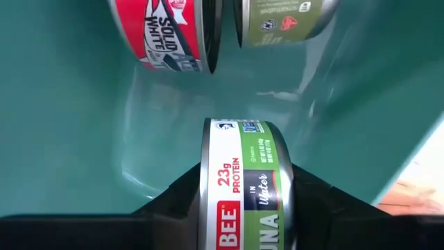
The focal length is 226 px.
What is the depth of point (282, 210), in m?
0.071
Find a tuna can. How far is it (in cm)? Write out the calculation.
Position in the image: (242, 182)
Endpoints: (200, 184), (290, 184)
Apparent span = 290 - 200 = 90 px
True span ≈ 3.0 cm
Distance from the camera = focal length · true span / apparent span = 226 · 3.0 / 90 = 7.5 cm
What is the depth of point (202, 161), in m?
0.078
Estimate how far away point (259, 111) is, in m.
0.184
